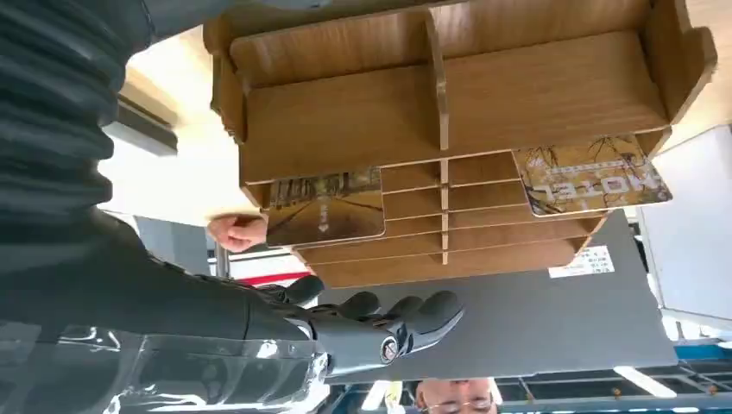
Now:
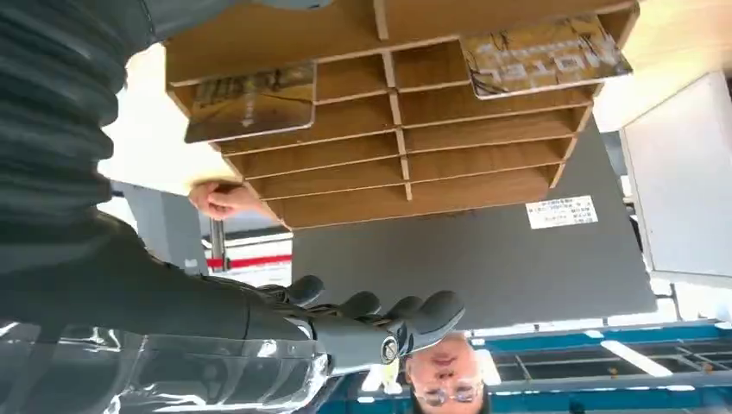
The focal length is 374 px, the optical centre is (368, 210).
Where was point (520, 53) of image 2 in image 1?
[569, 171]
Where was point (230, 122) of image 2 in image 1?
[306, 226]
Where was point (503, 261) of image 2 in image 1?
[524, 309]
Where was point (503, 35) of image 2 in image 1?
[551, 150]
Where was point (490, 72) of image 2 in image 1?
[543, 189]
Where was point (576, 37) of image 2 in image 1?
[617, 157]
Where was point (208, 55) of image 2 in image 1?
[282, 158]
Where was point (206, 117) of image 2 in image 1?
[284, 220]
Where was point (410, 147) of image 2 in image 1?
[452, 225]
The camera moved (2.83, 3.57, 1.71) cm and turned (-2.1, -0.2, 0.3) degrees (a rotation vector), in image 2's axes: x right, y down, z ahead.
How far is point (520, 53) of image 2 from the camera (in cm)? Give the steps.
Match in image 1: (569, 171)
Lens distortion: small
Corrected for the turn = (569, 171) rotated by (2.1, 0.2, -0.3) degrees = (571, 156)
Parallax in y = 156 - 53 = 103 px
Pixels from centre = 156 - 210 = -54 px
Depth = (focal length × move down - pixels from centre × move ahead) / parallax = (374 × 3.57 - (-54) × 1.71) / 103 = (1335.18 - (-92.34)) / 103 = 1427.52 / 103 = 13.9 cm
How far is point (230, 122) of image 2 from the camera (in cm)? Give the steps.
Match in image 1: (306, 226)
Lens distortion: small
Corrected for the turn = (306, 226) rotated by (2.1, 0.2, -0.3) degrees = (307, 213)
Parallax in y = 213 - 122 = 91 px
Pixels from centre = 213 - 210 = 3 px
Depth = (focal length × move down - pixels from centre × move ahead) / parallax = (374 × 3.57 - 3 × 1.71) / 91 = (1335.18 - 5.13) / 91 = 1330.05 / 91 = 14.6 cm
